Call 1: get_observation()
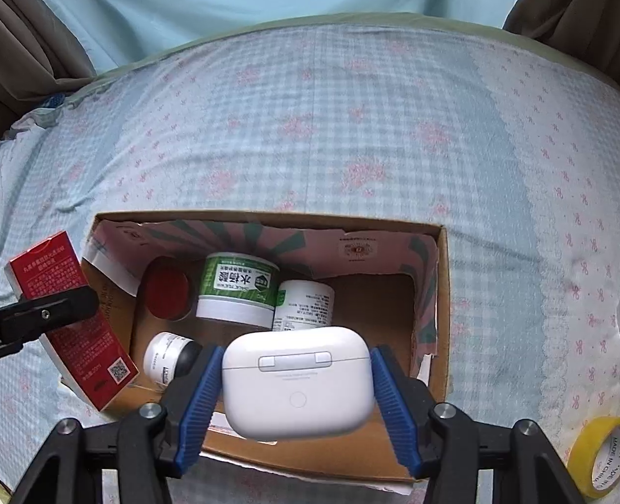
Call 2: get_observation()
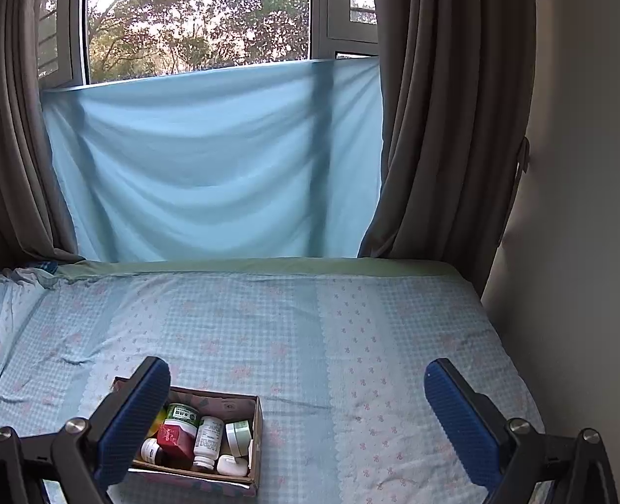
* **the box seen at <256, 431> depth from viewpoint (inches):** 16.9
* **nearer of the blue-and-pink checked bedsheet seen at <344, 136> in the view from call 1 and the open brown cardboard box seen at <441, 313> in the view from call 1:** open brown cardboard box
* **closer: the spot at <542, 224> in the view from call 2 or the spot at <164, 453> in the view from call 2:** spot at <164, 453> in the view from call 2
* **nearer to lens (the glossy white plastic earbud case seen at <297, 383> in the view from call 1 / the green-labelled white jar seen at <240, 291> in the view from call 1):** glossy white plastic earbud case
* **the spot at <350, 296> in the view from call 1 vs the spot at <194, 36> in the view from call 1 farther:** spot at <194, 36> in the view from call 1
